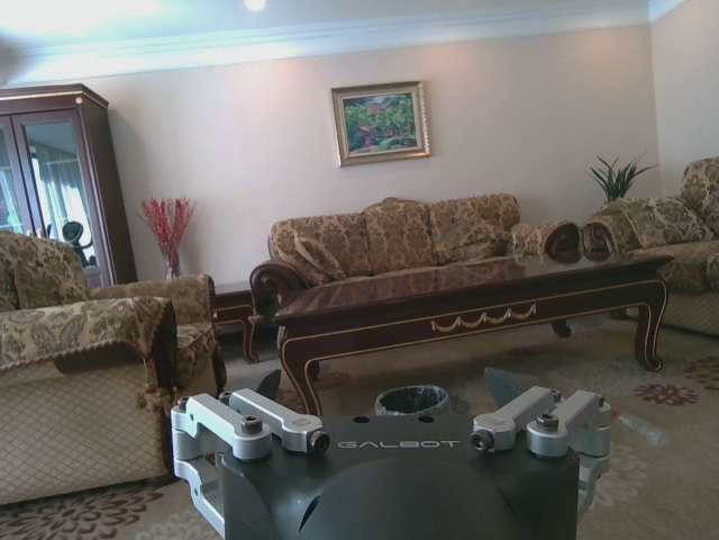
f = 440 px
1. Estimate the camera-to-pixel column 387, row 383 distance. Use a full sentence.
Seen from the camera, pixel column 387, row 383 lies at a depth of 7.4 feet.
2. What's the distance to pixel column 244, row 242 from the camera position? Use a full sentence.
The estimated depth of pixel column 244, row 242 from the camera is 12.0 feet.
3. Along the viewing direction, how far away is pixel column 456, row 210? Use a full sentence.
Measured from the camera, pixel column 456, row 210 is 11.6 feet away.
